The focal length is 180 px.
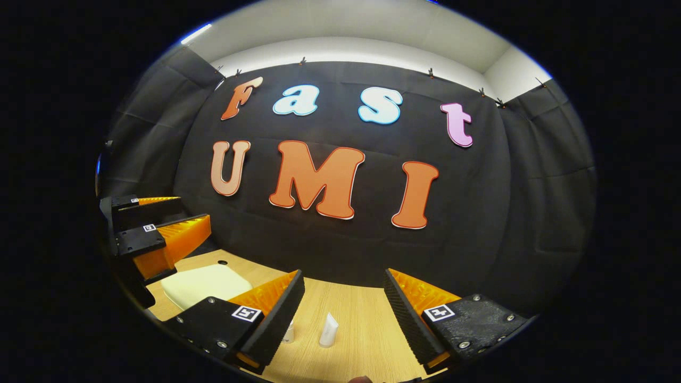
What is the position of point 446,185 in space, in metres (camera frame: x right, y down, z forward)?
(0.435, -0.050, 0.613)

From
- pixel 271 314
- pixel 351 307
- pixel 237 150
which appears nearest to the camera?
pixel 271 314

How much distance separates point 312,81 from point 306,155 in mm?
483

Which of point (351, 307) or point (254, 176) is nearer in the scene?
point (351, 307)

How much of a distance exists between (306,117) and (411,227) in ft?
2.262

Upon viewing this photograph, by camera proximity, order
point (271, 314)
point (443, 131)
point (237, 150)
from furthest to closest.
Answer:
point (237, 150) → point (443, 131) → point (271, 314)

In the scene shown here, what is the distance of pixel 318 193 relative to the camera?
0.644 metres

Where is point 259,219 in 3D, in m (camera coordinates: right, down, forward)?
(-0.364, 0.117, 0.677)

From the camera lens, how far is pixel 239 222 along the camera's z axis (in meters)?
0.687

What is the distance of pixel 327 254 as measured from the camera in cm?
67.8

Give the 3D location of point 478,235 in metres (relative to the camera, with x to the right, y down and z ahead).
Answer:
(0.646, 0.210, 0.598)

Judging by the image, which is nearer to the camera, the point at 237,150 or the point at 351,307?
the point at 351,307

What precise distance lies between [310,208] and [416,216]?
42.2 cm

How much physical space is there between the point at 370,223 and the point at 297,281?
1.781 feet

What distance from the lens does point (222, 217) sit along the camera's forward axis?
0.687m

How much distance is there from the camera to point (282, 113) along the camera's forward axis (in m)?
0.675

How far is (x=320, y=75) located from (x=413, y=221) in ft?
3.020

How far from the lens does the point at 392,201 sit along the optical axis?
63.5 cm

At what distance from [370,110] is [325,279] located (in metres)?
0.879

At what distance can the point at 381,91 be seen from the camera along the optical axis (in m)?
0.627

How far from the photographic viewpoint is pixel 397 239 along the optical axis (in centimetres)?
64.5

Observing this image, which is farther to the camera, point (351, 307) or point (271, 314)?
point (351, 307)

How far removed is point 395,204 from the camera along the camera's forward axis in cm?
63.5
